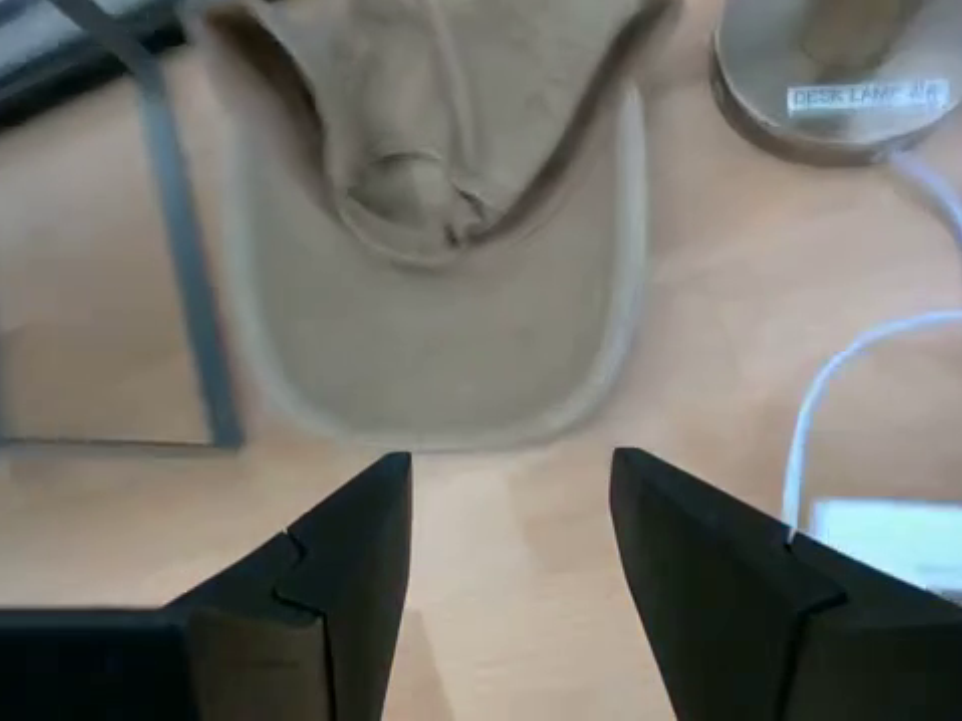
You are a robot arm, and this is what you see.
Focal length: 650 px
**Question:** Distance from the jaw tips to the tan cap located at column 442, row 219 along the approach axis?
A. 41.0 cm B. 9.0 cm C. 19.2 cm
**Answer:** C

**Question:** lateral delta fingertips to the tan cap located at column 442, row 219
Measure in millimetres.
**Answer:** Left 13 mm

